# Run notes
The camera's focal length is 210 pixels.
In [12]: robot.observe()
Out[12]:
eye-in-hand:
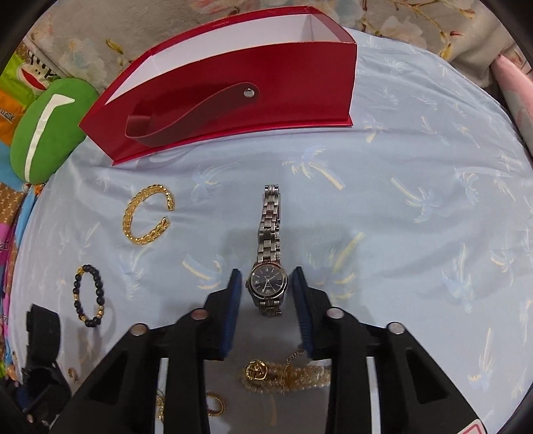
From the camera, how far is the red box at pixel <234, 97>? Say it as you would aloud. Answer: sixteen centimetres
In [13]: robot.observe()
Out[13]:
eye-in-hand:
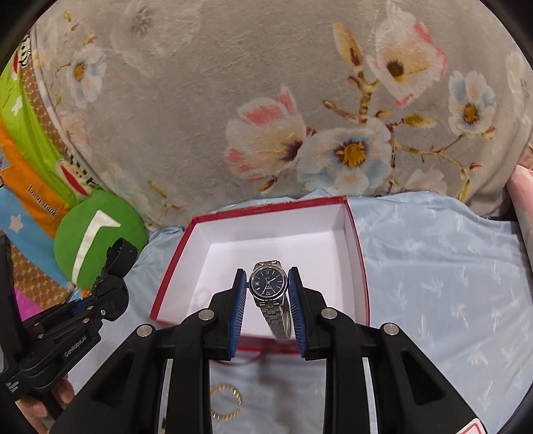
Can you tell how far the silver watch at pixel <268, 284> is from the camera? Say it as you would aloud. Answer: eleven centimetres
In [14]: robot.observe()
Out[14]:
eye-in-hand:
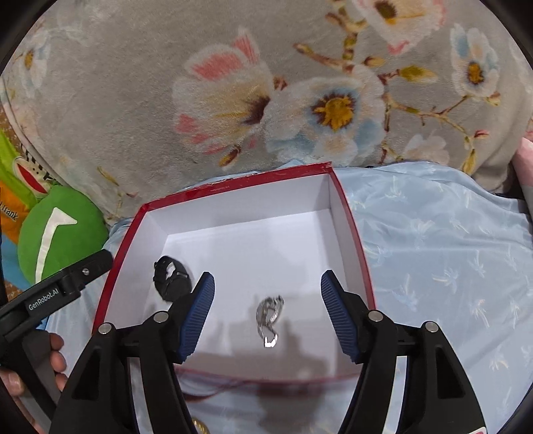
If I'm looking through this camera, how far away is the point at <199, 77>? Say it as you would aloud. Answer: twenty-three centimetres
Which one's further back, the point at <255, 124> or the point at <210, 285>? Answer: the point at <255, 124>
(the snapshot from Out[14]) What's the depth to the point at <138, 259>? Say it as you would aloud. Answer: thirty centimetres
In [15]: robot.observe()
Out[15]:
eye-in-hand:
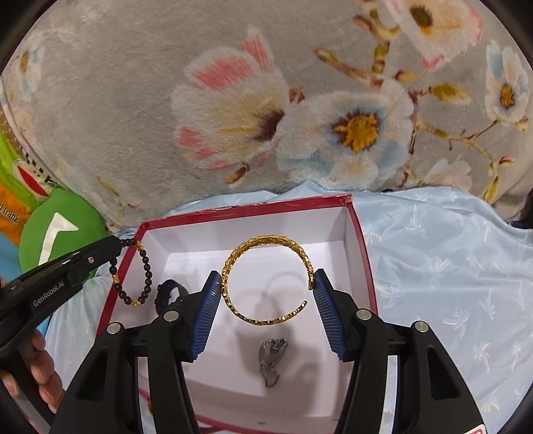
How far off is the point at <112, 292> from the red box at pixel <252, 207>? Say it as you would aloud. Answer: twenty-four centimetres
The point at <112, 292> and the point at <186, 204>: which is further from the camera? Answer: the point at <186, 204>
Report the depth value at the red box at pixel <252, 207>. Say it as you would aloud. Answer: twenty-six centimetres
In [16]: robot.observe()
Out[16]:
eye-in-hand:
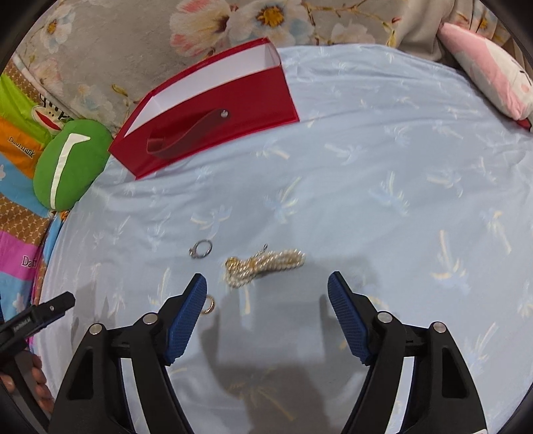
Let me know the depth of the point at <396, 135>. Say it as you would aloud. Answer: twenty-one centimetres
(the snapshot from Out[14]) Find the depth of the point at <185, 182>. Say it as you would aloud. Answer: forty centimetres
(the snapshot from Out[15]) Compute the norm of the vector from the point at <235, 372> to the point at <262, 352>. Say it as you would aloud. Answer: five centimetres
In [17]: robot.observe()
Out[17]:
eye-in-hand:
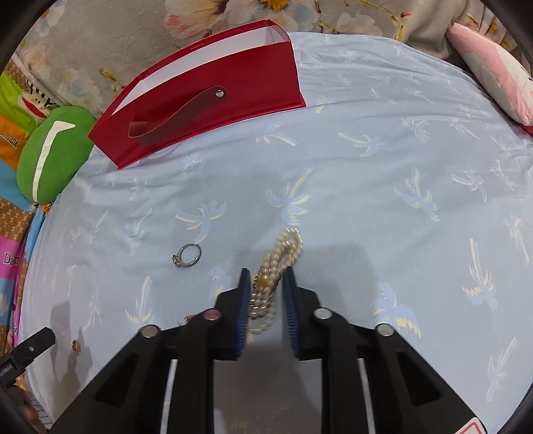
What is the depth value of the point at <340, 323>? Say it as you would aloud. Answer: seven centimetres
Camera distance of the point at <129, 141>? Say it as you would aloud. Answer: twenty-four centimetres
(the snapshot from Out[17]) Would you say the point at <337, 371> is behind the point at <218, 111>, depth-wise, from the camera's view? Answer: no
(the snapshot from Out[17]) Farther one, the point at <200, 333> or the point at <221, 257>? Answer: the point at <221, 257>
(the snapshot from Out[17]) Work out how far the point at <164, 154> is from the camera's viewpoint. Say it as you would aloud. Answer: twenty-five centimetres
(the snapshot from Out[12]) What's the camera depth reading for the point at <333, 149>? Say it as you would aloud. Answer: seventeen centimetres
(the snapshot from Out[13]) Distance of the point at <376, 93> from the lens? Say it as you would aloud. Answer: twenty-seven centimetres
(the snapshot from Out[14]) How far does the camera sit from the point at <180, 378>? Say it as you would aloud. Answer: twenty centimetres
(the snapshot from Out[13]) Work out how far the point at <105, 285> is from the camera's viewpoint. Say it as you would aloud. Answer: fifteen centimetres
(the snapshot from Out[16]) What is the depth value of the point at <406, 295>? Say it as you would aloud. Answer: twelve centimetres
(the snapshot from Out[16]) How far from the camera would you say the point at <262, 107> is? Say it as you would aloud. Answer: twenty-five centimetres
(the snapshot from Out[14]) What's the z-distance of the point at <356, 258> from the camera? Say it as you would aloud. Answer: nineteen centimetres
